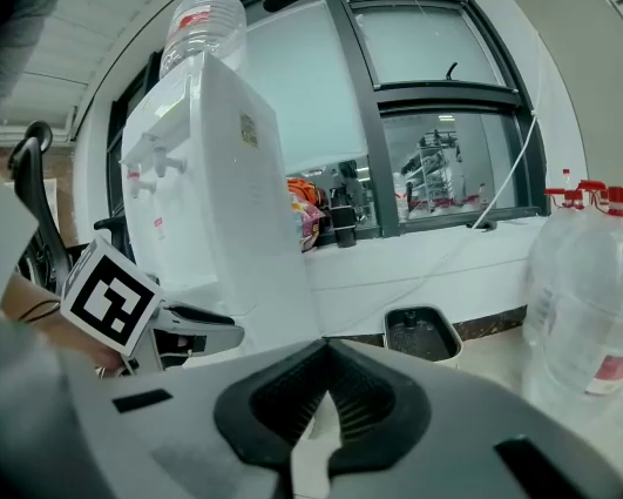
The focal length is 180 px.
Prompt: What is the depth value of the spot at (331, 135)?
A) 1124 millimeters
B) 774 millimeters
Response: B) 774 millimeters

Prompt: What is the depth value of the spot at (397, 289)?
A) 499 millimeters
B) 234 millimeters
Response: A) 499 millimeters

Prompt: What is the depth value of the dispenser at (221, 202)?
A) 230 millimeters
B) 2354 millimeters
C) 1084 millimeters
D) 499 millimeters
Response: A) 230 millimeters

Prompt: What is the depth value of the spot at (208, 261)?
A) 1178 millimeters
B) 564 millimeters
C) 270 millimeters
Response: C) 270 millimeters

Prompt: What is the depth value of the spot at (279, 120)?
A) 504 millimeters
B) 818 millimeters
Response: B) 818 millimeters

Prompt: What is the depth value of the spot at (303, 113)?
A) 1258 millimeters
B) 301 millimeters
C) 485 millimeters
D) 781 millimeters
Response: D) 781 millimeters

